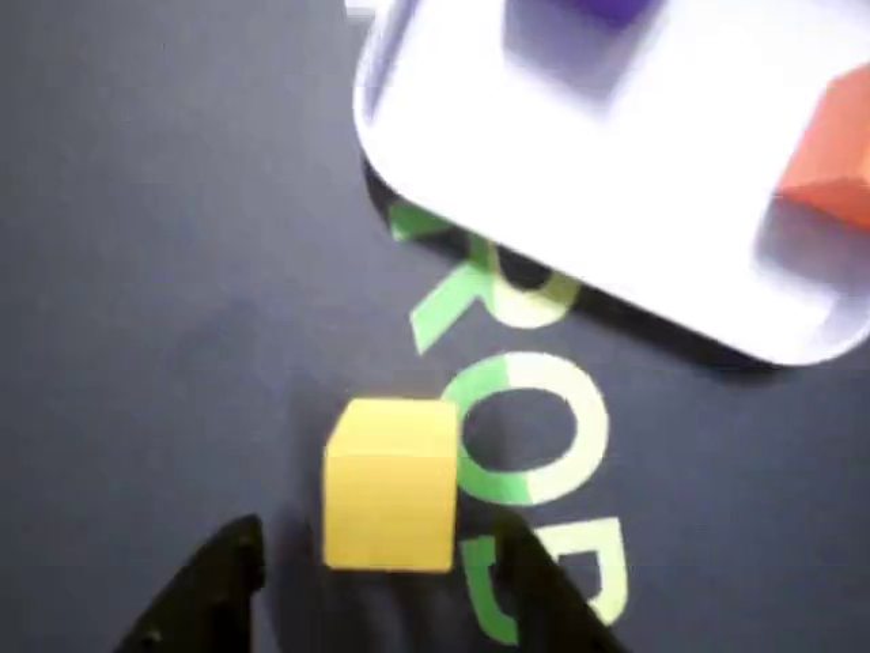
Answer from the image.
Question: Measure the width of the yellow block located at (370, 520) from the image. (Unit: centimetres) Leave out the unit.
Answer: 3

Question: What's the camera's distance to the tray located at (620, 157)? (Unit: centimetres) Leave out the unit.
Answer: 12

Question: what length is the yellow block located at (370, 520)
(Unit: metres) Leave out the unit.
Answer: 0.04

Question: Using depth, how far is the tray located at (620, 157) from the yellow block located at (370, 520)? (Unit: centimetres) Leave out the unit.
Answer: 10

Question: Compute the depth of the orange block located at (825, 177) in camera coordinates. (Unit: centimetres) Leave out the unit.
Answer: 10

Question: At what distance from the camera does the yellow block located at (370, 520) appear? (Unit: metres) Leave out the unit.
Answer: 0.10

